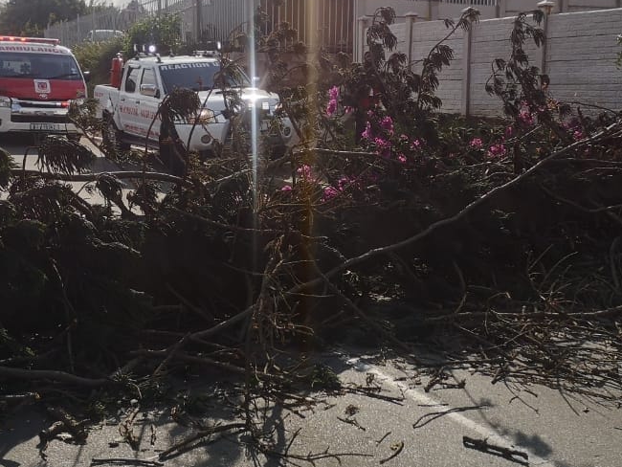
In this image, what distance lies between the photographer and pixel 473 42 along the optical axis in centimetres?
1718

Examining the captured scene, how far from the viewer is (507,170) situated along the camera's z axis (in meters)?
8.59

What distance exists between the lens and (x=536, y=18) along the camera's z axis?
12342 millimetres

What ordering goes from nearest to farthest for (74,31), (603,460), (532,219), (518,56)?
(603,460) < (532,219) < (518,56) < (74,31)

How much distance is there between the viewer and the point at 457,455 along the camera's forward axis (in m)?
5.00

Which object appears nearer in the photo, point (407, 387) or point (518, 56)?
point (407, 387)

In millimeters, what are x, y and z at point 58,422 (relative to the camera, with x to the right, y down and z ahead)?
(-1349, 1013, 5518)

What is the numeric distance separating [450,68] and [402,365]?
39.0 ft

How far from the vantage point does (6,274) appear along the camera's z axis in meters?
5.96

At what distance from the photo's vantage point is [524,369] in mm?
6391

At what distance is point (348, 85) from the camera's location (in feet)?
31.7

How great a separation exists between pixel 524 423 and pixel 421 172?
3.20 meters

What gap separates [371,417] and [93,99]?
195 inches

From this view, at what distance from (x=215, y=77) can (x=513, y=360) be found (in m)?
3.84

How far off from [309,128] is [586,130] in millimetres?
2700

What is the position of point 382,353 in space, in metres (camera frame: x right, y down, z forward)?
(0.48, 0.81, 6.86)

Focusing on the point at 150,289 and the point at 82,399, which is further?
the point at 150,289

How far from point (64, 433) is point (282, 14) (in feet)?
73.7

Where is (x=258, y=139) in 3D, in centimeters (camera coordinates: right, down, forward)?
(-42, -76, 816)

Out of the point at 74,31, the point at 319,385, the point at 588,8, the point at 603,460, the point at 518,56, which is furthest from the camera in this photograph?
the point at 74,31

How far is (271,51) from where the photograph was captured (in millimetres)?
9159

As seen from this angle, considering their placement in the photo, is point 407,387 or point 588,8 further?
point 588,8

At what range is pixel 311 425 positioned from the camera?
546cm
